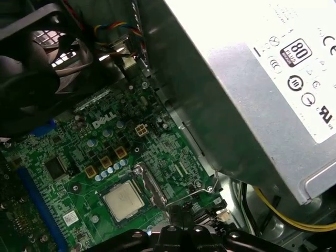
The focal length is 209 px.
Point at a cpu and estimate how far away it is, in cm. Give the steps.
Location: (124, 200)
Endpoints: (115, 186), (132, 215)
Size in the image = sqrt((132 - 115)**2 + (215 - 186)**2) = 34 px
True size ~ 3.4 cm
Distance from the camera = focal length * true size / size in the image = 209 * 3.4 / 34 = 20.9 cm
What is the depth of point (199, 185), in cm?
21.9
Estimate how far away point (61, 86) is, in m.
0.164
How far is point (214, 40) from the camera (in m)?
0.086
